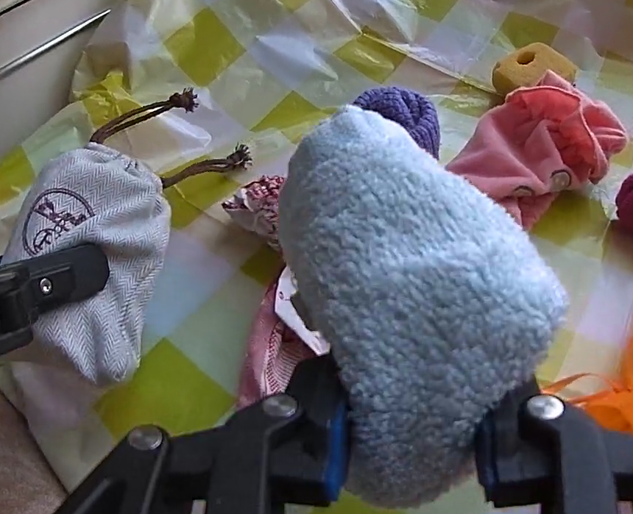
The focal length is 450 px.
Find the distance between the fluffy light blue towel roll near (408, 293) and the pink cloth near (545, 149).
approximately 20.0 cm
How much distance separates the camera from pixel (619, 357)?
approximately 17.4 cm
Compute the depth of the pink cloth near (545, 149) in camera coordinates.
approximately 23.8 cm
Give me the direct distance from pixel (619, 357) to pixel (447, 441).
approximately 14.6 cm
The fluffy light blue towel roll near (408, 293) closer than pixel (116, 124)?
yes
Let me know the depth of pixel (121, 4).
approximately 31.3 cm
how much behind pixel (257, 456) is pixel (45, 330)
approximately 7.7 cm
